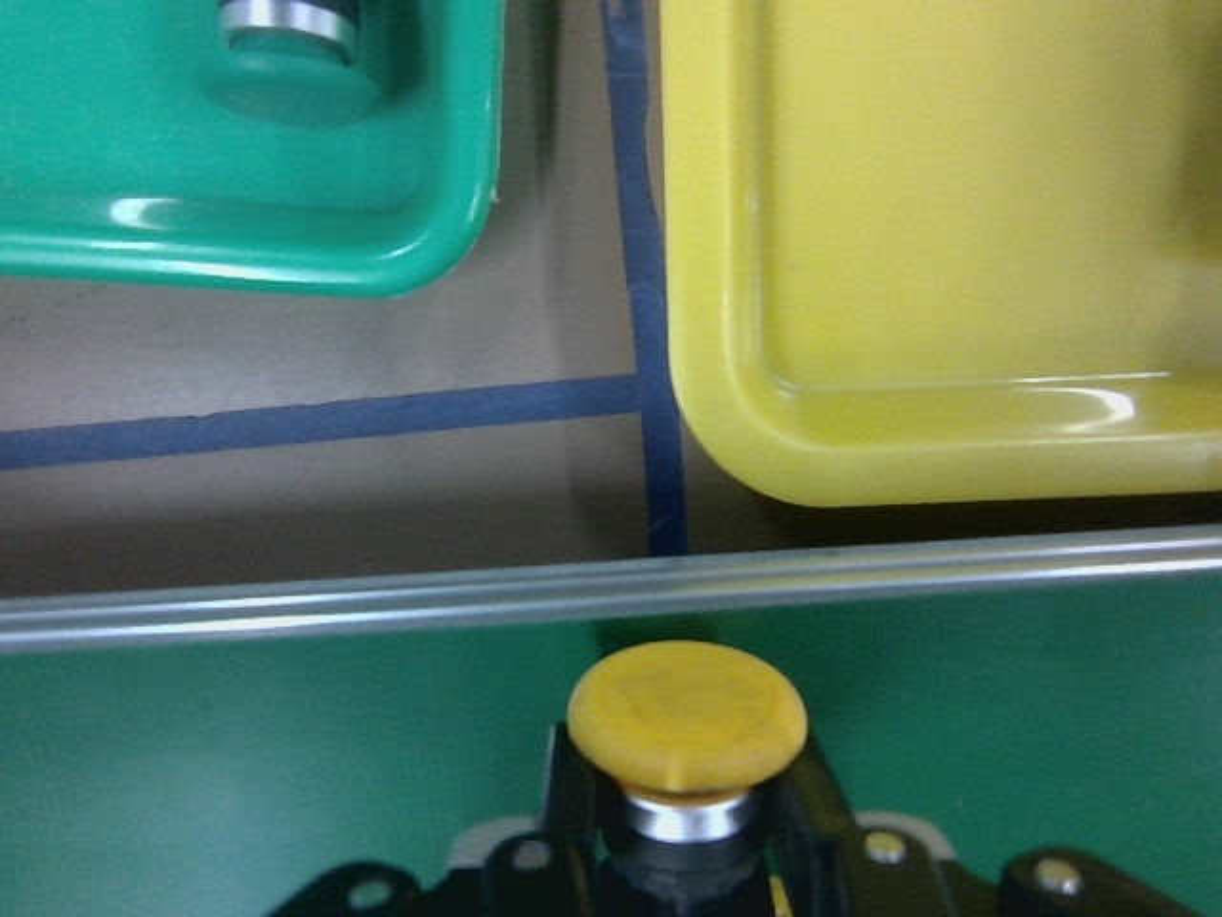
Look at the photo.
What is the distance between the camera and the yellow button?
Options: 48 millimeters | 84 millimeters | 144 millimeters | 250 millimeters
144 millimeters
width of the yellow button?
Options: 39 millimeters | 21 millimeters
39 millimeters
